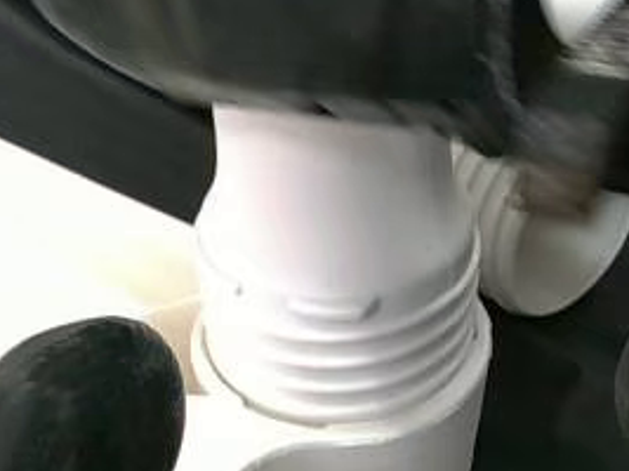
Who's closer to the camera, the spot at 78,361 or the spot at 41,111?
Between the spot at 78,361 and the spot at 41,111, the one more in the foreground is the spot at 78,361.
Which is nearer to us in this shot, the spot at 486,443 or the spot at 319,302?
Comparing the spot at 486,443 with the spot at 319,302, the nearer to the camera is the spot at 319,302.
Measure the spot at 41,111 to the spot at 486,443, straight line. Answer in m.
The distance from the spot at 41,111 to the spot at 486,443 is 0.178 metres.
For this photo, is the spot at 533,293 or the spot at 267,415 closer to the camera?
Of the spot at 533,293 and the spot at 267,415, the one in front from the camera's view is the spot at 267,415.
